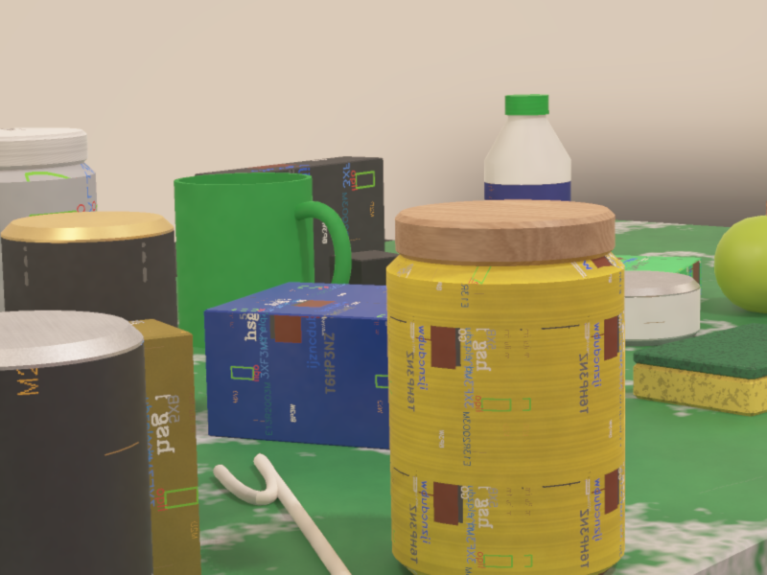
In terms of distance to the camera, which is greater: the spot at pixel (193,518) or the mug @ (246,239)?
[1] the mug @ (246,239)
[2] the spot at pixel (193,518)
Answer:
[1] the mug @ (246,239)
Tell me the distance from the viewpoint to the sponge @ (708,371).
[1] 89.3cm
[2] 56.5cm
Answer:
[1] 89.3cm
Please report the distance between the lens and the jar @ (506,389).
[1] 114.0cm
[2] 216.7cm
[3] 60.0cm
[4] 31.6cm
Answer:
[3] 60.0cm
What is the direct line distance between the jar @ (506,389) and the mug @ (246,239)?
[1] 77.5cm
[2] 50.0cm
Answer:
[2] 50.0cm
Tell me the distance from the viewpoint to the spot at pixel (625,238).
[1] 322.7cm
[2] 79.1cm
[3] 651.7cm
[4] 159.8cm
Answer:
[4] 159.8cm
